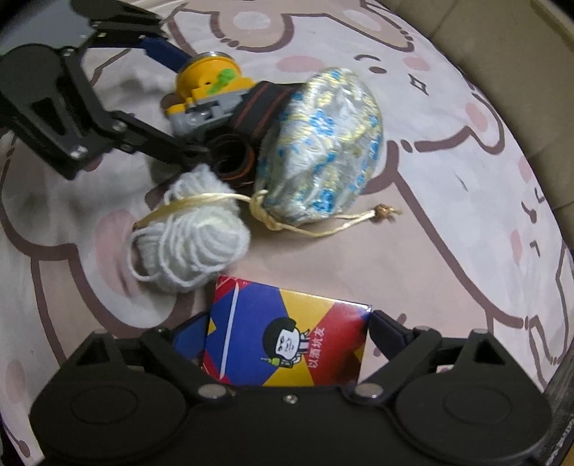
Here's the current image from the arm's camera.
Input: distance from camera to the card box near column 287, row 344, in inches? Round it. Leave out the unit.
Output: 5
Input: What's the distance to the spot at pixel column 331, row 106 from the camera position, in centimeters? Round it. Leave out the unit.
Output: 13
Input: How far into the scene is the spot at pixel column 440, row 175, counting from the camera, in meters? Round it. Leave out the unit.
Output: 0.21
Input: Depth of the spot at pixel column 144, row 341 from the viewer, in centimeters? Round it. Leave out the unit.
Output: 8
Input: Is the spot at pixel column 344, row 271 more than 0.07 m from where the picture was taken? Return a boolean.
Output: true
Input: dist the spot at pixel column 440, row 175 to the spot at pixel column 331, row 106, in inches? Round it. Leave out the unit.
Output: 6
